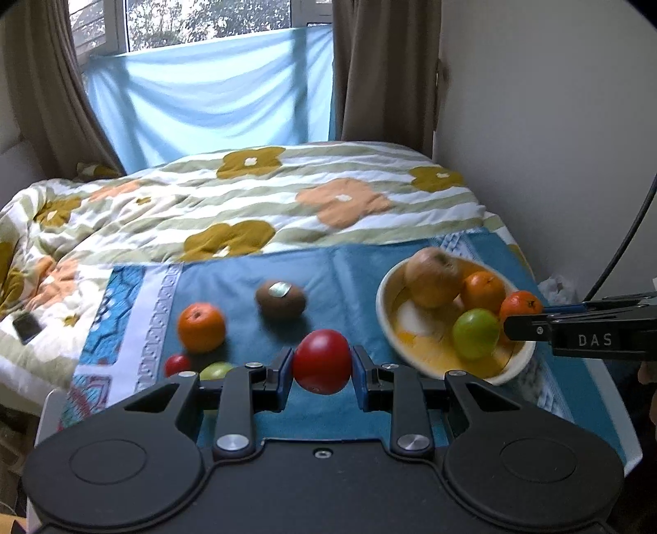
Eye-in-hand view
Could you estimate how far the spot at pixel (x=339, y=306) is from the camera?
0.379m

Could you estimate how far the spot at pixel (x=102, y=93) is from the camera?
1.060m

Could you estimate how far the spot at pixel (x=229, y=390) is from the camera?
0.087m

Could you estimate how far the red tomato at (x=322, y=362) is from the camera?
0.133m

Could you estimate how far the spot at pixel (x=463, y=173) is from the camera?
1.230m

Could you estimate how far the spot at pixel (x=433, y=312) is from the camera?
0.362m

